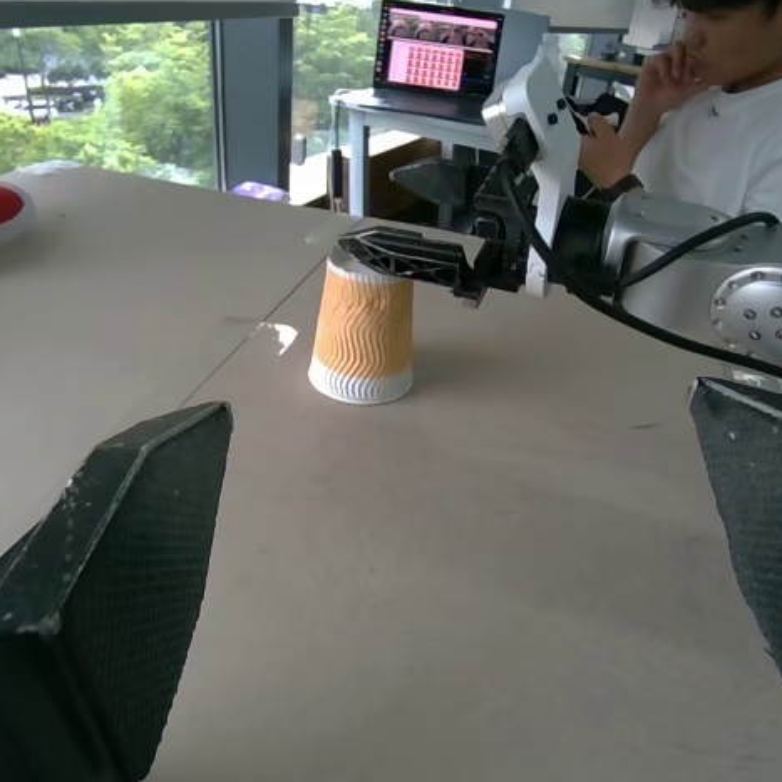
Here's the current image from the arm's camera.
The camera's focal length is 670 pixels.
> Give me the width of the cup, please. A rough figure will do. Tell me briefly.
It's about 59 millimetres across.
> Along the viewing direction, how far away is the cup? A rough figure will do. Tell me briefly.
Close to 400 millimetres.
